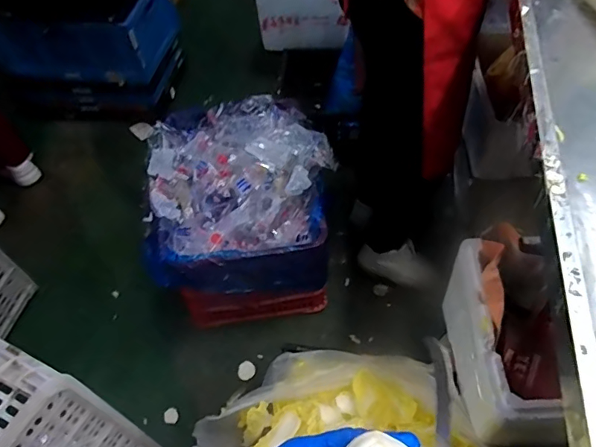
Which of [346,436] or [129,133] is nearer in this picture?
[346,436]

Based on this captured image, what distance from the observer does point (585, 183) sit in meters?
0.558

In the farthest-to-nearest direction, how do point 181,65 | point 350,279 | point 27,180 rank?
point 181,65
point 27,180
point 350,279

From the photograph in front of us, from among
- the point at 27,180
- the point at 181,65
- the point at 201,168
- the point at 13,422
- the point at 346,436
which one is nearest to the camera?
the point at 346,436

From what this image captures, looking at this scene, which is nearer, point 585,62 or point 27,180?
point 585,62

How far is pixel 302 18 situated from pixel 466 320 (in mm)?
1365

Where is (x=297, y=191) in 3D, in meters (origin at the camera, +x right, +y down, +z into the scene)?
(-0.001, -0.074, 1.203)

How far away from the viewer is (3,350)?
0.717 m

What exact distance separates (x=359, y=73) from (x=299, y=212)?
36.9cm

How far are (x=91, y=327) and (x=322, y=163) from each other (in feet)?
2.825

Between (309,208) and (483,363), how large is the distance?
61.7cm

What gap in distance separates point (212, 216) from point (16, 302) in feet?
2.339

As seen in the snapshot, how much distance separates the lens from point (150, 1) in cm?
167.7

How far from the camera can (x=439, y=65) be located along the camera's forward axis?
947mm

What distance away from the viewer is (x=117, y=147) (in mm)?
1963

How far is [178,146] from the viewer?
136.7 centimetres

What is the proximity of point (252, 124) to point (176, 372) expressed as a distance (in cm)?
72.9

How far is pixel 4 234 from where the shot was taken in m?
1.734

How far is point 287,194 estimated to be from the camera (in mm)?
1202

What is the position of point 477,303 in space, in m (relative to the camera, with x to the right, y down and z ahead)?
(0.330, 0.152, 0.842)

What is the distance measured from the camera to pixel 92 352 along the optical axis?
4.523 ft

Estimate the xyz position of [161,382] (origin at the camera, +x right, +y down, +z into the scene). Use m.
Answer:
(-0.381, 0.448, 1.251)
